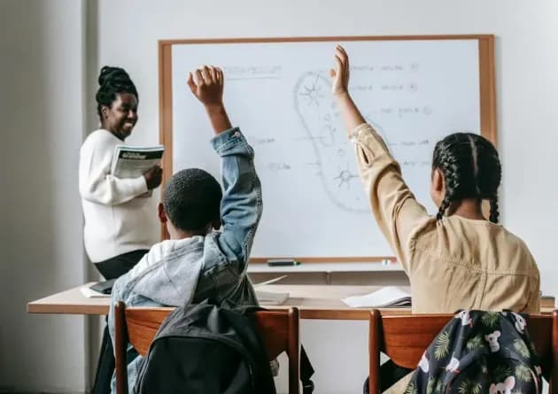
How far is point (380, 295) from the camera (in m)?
1.963
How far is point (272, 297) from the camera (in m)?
2.035
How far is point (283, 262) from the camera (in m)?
3.191
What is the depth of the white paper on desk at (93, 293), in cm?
207.0
